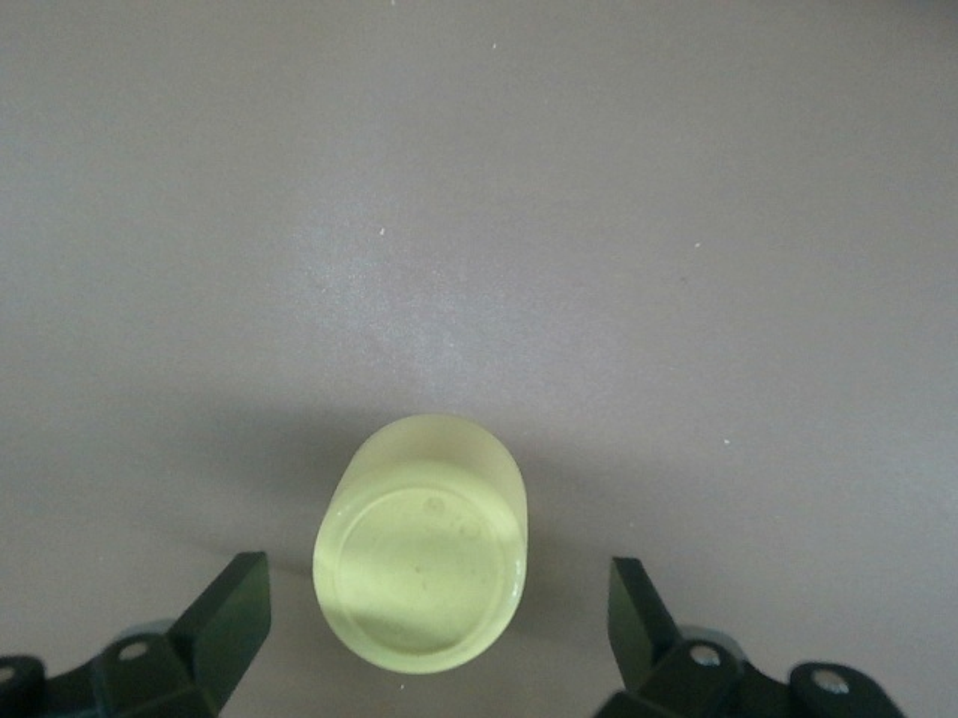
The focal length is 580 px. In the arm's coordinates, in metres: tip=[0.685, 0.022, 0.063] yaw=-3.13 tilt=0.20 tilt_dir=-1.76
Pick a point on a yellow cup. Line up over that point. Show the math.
Yellow cup: pixel (421, 561)
Going straight down, the gripper lands at: (444, 572)
Offset right in the image ≈ -0.005 m
Offset up in the image ≈ 0.007 m
Image right, in the arm's axes = (cos(yaw), sin(yaw)) = (cos(-3.13), sin(-3.13)) = (-1.000, -0.012)
Image up, in the arm's axes = (-sin(yaw), cos(yaw)) = (0.012, -1.000)
Move = offset right · image right + offset up · image up = -0.005 · (-1.000, -0.012) + 0.007 · (0.012, -1.000) = (0.005, -0.007) m
Goal = tip + move = (0.685, 0.022) + (0.005, -0.007) = (0.690, 0.015) m
Length of the move = √(0.005² + (-0.007)²) = 0.009 m
Lined up before moving (within 0.02 m)? 0.009 < 0.02, so yes
